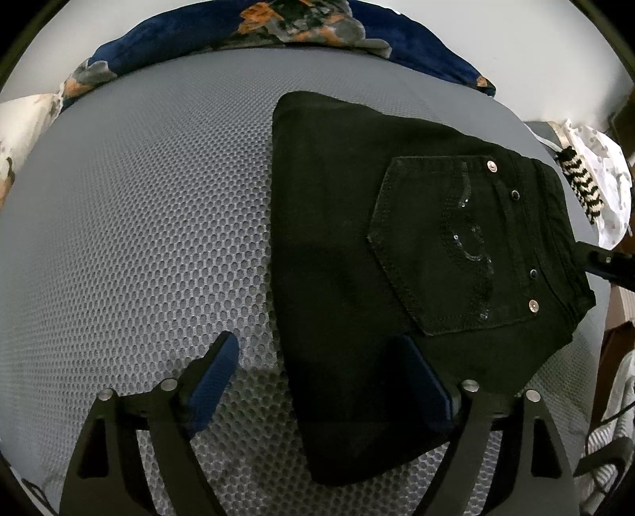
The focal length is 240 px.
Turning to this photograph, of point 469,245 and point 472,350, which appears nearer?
point 472,350

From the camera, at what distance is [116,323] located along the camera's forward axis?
105 mm

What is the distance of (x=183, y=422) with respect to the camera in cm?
5.4

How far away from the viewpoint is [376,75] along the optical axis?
285mm

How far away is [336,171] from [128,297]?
0.501 ft

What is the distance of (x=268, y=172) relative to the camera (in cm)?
16.2

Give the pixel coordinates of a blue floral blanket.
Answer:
(317, 28)

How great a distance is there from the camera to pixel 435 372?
7.8 cm

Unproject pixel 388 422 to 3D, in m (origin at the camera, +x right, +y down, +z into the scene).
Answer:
(0.034, 0.076, 0.098)

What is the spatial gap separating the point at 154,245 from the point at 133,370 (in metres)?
0.077

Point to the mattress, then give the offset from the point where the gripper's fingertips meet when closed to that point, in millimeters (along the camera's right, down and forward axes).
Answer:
(139, 222), offset (-121, -65, 1)

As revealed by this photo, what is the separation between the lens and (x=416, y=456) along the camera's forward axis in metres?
0.090

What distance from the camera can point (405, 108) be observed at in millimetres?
245

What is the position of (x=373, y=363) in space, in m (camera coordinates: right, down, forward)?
(0.027, 0.047, 0.110)

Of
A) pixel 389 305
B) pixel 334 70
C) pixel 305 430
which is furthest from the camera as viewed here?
pixel 334 70

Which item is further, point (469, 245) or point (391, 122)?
point (391, 122)

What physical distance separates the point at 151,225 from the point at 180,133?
0.101 metres

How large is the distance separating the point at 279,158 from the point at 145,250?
10.6cm

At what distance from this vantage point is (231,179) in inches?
6.14
